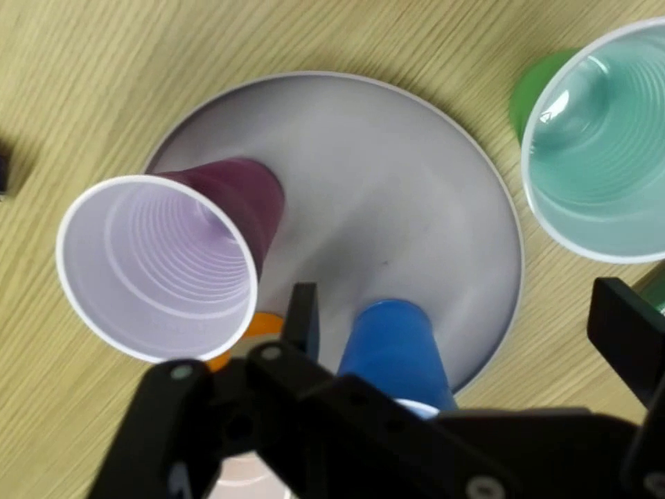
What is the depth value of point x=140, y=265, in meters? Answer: I'd estimate 0.277 m.
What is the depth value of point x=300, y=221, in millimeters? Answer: 342 mm.
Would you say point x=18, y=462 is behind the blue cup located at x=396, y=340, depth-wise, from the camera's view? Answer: Yep
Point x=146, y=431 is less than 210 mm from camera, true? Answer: Yep
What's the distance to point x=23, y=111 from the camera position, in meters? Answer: 0.340 m, roughly.
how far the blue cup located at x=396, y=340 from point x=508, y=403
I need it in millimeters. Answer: They're about 148 mm apart.
